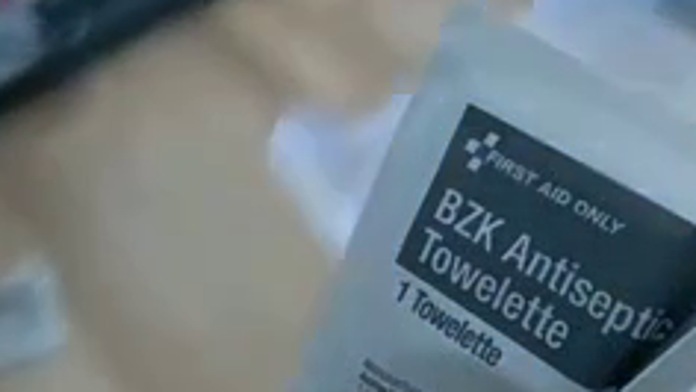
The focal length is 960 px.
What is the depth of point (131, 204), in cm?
50.4
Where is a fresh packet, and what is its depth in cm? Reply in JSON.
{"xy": [582, 243], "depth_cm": 10.5}
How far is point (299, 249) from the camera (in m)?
0.47
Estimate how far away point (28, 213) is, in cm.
51.3
